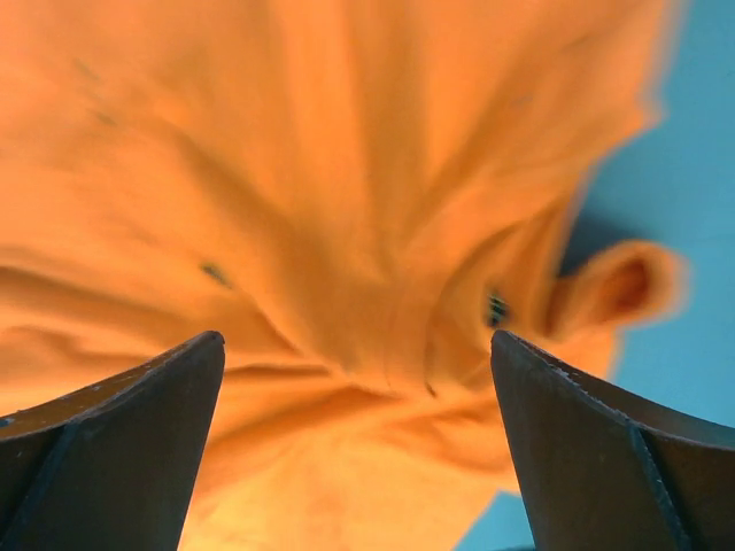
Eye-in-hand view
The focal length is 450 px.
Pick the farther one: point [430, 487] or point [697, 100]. point [430, 487]
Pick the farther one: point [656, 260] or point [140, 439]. point [656, 260]
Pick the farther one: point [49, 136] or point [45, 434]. point [49, 136]
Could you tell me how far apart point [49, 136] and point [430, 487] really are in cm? 23.0
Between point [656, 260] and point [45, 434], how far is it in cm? 19.0
